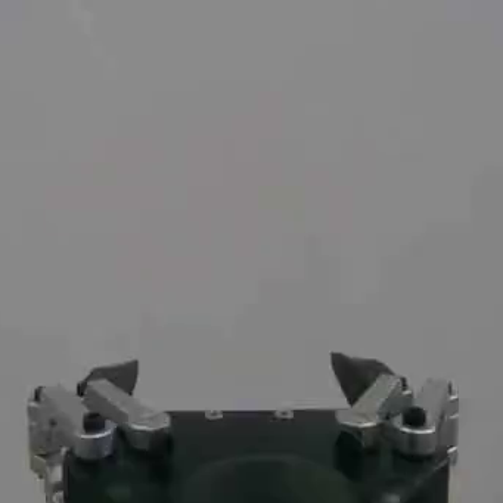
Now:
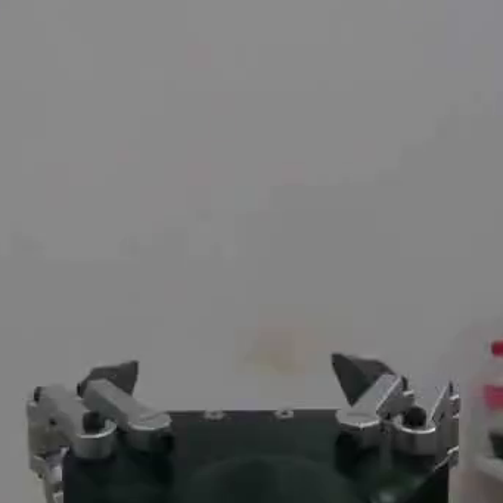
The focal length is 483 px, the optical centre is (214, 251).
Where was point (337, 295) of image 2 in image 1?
[485, 335]
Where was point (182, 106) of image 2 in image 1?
[263, 103]
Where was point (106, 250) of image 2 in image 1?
[176, 282]
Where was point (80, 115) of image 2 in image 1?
[142, 124]
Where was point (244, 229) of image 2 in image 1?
[349, 250]
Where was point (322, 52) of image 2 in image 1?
[442, 17]
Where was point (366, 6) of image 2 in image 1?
out of view
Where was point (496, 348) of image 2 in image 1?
out of view
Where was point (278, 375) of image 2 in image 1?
hidden
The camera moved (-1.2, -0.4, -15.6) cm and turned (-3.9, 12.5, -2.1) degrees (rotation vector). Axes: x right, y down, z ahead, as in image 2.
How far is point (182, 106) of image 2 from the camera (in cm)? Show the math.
Same point in image 1: (263, 103)
Lens distortion: small
With the camera's turn undone = (263, 103) rotated by (3.9, -12.5, 2.1) degrees = (163, 66)
Parallax in y = 66 − 106 = -40 px
Pixels from centre = 66 − 251 = -185 px
Depth = (focal length × move down − pixels from centre × move ahead) ÷ parallax = (483 × (-0.4) − (-185) × (-15.6)) ÷ (-40) = (-193.2 − 2886) ÷ (-40) = -3079.2 ÷ (-40) = 77.0 cm
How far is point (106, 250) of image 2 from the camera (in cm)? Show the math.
Same point in image 1: (176, 282)
Lens distortion: small
With the camera's turn undone = (176, 282) rotated by (3.9, -12.5, 2.1) degrees = (66, 246)
Parallax in x = 66 − 106 = -40 px
Pixels from centre = 66 − 214 = -148 px
Depth = (focal length × move right − pixels from centre × move ahead) ÷ parallax = (483 × (-1.2) − (-148) × (-15.6)) ÷ (-40) = (-579.6 − 2308.8) ÷ (-40) = -2888.4 ÷ (-40) = 72.2 cm
